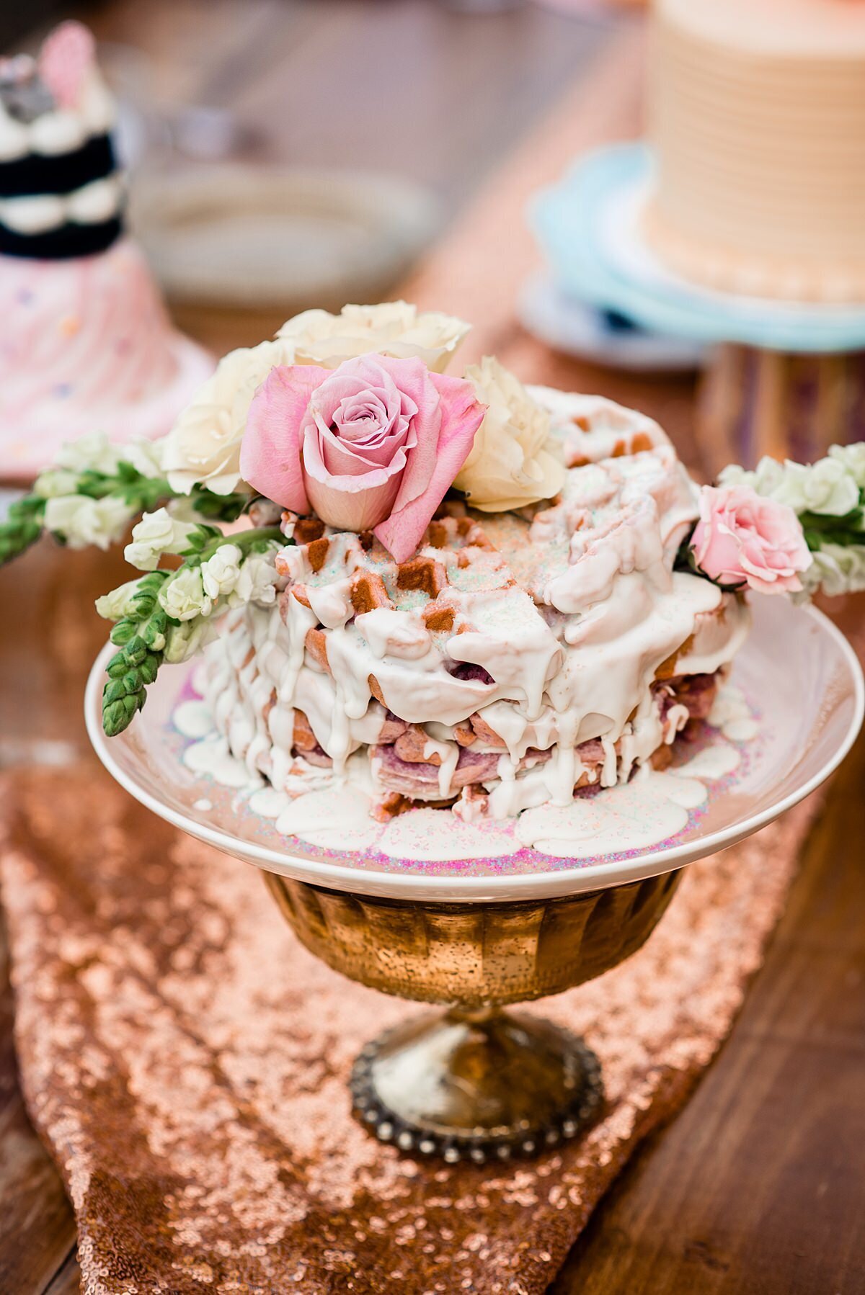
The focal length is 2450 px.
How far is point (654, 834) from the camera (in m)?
0.759
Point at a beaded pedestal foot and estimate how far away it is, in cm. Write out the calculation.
Pixel: (476, 1084)
Endpoints: (352, 1087), (600, 1084)
Size in pixels = sqrt((600 - 352)**2 + (1087 - 1084)**2) = 248 px
Real size ~ 9.2 cm
Distance from the camera = focal length * real size / size in pixels = 2450 * 9.2 / 248 = 90.9 cm
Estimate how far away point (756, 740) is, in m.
0.811
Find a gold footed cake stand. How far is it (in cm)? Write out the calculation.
Pixel: (475, 979)
Endpoints: (308, 948), (626, 956)
Size in pixels = sqrt((626 - 308)**2 + (956 - 948)**2) = 318 px
Real size ~ 10.7 cm
Distance from the camera = focal length * real size / size in pixels = 2450 * 10.7 / 318 = 82.4 cm
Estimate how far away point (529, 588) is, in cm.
76.4
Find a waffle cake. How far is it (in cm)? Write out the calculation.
Pixel: (488, 640)
Endpoints: (219, 729), (733, 593)
Size in pixels = sqrt((733 - 219)**2 + (729 - 593)**2) = 532 px
Real size ~ 16.5 cm
Distance from the camera = focal length * real size / size in pixels = 2450 * 16.5 / 532 = 76.0 cm
